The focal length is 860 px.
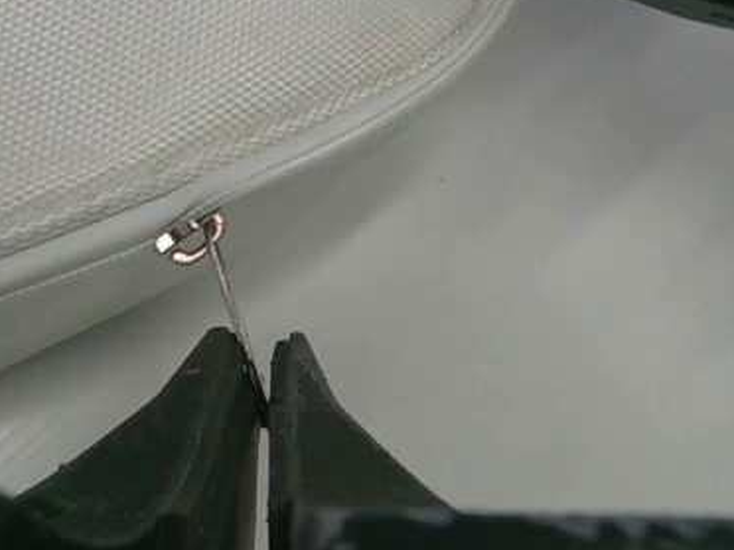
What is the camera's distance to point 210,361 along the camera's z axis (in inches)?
4.78

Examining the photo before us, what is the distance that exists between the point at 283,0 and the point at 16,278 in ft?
0.223

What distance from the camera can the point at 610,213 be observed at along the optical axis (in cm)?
28.3

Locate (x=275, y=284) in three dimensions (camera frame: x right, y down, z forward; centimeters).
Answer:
(-2.6, 0.2, 23.0)

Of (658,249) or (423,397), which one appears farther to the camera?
(658,249)

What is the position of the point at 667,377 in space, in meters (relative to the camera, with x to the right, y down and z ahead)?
(0.093, 0.032, 0.276)

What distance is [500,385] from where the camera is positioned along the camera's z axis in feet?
0.823

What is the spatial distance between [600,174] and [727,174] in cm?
5.5

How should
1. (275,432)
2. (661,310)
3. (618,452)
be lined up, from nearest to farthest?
(275,432) → (618,452) → (661,310)

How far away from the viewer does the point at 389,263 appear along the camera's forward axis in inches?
9.67

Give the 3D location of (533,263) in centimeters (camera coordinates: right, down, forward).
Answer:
(5.0, -0.4, 26.6)

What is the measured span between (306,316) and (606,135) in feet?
0.420

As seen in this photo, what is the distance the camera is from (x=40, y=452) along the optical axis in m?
0.196

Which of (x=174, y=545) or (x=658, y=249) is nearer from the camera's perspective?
(x=174, y=545)

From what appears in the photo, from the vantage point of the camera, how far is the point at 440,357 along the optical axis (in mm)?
245

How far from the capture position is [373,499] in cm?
7.7

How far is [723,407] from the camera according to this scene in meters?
0.283

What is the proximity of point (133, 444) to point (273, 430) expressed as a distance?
1.8 centimetres

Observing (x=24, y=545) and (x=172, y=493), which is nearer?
(x=24, y=545)

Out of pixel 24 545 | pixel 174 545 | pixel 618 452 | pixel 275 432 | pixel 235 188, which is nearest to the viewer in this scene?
pixel 24 545

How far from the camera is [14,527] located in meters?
0.036

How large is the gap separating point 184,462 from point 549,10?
25.1cm

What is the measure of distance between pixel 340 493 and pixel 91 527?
2.2 cm
